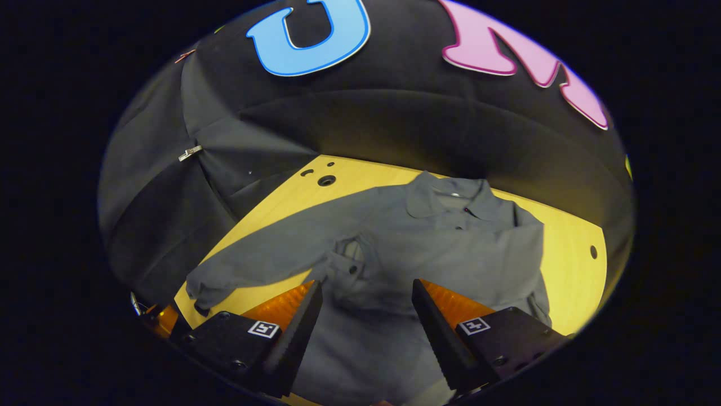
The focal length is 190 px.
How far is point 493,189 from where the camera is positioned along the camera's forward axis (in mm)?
395

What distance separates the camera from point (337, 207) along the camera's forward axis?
0.414m

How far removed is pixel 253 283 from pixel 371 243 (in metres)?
0.251

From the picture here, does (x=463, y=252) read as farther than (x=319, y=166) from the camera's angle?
No

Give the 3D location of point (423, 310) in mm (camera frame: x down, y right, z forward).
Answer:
(81, 43, 101)

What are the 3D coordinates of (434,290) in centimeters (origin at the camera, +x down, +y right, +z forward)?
(7.0, 5.4, 11.5)

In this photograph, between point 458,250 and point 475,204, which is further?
point 475,204

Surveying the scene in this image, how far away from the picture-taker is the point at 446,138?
1.108ft

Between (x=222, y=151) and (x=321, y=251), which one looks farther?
(x=222, y=151)

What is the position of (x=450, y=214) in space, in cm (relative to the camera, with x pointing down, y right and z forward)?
(1.6, 19.1, 35.5)

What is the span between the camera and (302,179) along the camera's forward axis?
1.838 ft

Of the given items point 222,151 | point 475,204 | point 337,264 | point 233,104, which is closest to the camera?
point 337,264

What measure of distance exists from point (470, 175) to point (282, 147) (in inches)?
25.67

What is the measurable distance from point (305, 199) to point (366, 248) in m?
0.253

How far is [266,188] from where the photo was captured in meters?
0.736

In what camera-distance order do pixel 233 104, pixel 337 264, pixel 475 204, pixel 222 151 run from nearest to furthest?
pixel 337 264 → pixel 475 204 → pixel 233 104 → pixel 222 151

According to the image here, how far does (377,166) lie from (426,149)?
0.185 m

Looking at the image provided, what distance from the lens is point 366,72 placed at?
0.253 metres

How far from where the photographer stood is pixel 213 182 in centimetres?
64.5

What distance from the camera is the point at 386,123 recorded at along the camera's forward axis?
37.3 centimetres

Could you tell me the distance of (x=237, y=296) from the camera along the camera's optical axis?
25.9cm

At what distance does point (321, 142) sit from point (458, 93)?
0.445 metres

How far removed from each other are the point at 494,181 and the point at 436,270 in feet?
1.040
